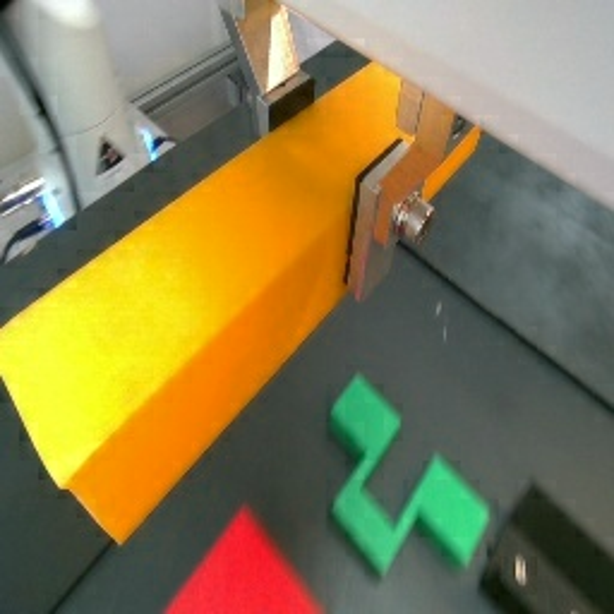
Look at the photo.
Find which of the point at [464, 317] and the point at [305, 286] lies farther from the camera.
The point at [464, 317]

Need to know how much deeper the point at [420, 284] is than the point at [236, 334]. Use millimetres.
417 millimeters

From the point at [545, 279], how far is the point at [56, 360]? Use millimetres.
520 millimeters

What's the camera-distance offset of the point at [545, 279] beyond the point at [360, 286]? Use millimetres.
327 millimeters

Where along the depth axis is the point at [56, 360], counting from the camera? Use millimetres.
90 millimeters

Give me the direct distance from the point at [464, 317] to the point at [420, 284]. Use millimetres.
65 millimeters

